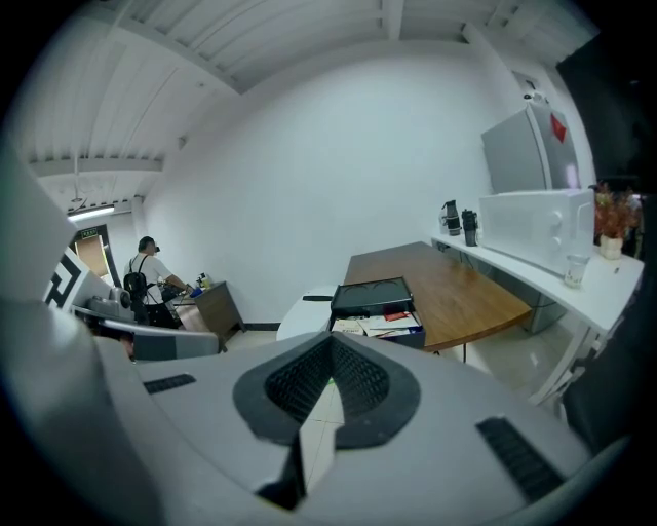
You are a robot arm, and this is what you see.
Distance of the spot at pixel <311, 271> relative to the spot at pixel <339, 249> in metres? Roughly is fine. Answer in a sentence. Measured point to point, the spot at pixel <339, 249> and the spot at pixel <311, 271> are 0.3 m apart.
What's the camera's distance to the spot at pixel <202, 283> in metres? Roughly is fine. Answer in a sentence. In this image, the depth of the spot at pixel <202, 283> is roughly 1.6 m.
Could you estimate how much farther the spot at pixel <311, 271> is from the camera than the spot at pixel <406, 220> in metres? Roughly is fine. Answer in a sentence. Measured from the camera, the spot at pixel <311, 271> sits behind the spot at pixel <406, 220> by 0.3 m.
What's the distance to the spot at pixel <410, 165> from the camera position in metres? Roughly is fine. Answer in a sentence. The range from the camera to the spot at pixel <410, 165> is 1.0 m.
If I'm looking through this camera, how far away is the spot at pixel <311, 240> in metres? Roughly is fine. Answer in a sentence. The spot at pixel <311, 240> sits 1.3 m from the camera.
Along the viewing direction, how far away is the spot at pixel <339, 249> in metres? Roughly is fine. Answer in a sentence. The spot at pixel <339, 249> sits 1.3 m from the camera.
